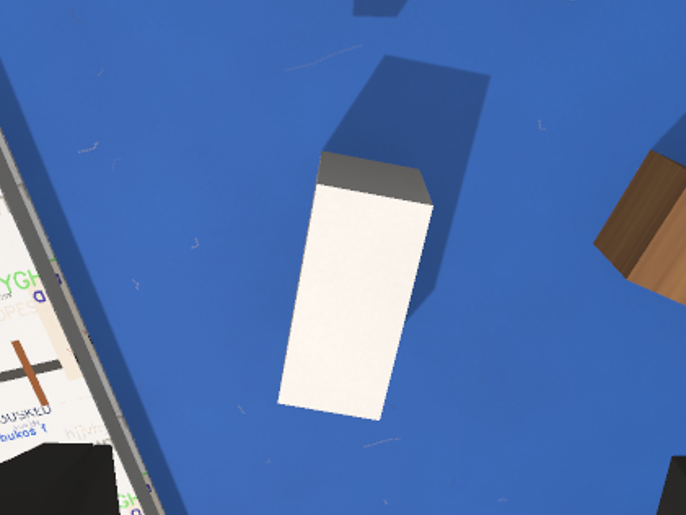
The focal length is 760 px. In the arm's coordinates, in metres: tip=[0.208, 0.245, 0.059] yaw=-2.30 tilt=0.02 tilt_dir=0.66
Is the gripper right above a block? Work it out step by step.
Block: pixel (354, 284)
Spot straight below the gripper: (374, 315)
Offset right in the picture ≈ -0.005 m
Offset up in the picture ≈ 0.007 m
Picture right, in the arm's axes = (cos(yaw), sin(yaw)) = (cos(-2.30), sin(-2.30)) = (-0.666, -0.746)
Picture up, in the arm's axes = (-sin(yaw), cos(yaw)) = (0.746, -0.666)
Move = offset right × picture right + offset up × picture up = -0.005 × (-0.666, -0.746) + 0.007 × (0.746, -0.666) = (0.009, -0.001) m
Goal = tip + move = (0.208, 0.245) + (0.009, -0.001) = (0.217, 0.244) m
Distance to move = √(0.009² + (-0.001)²) = 0.009 m
Lined up (within 0.02 m)? 0.009 < 0.02, so yes
